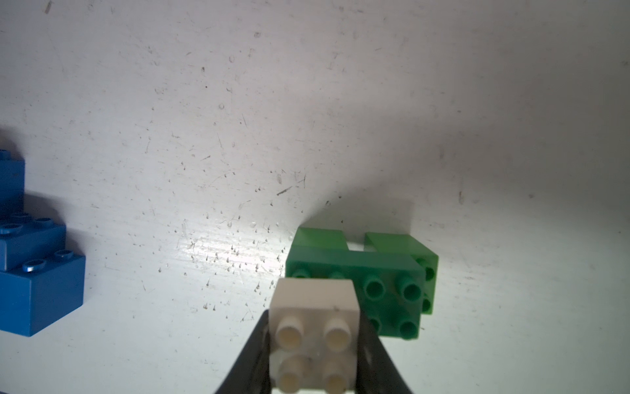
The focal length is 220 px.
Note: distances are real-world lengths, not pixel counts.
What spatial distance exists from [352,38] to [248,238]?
0.14 meters

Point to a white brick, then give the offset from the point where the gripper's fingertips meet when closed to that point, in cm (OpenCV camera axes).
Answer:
(315, 337), offset (0.0, -0.5, -2.0)

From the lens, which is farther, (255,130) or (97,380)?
(97,380)

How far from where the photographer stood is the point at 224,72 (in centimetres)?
14.2

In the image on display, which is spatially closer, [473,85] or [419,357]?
[473,85]

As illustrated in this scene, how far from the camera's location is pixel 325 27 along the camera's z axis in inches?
5.43

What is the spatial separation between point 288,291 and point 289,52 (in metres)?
0.13

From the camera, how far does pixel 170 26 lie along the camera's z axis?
0.14 meters

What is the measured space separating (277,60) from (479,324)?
22.4 centimetres

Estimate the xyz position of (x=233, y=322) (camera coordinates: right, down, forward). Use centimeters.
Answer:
(-6.1, 9.1, 16.8)

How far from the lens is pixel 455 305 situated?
161 mm

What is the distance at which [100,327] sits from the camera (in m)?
0.17

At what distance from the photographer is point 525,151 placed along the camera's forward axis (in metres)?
0.14

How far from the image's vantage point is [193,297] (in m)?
0.17

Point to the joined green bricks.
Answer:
(362,279)

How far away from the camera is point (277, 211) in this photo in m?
0.15

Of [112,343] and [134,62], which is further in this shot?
[112,343]

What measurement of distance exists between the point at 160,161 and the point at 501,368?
0.937ft

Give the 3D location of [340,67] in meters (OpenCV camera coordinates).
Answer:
(0.018, -0.075, 0.141)
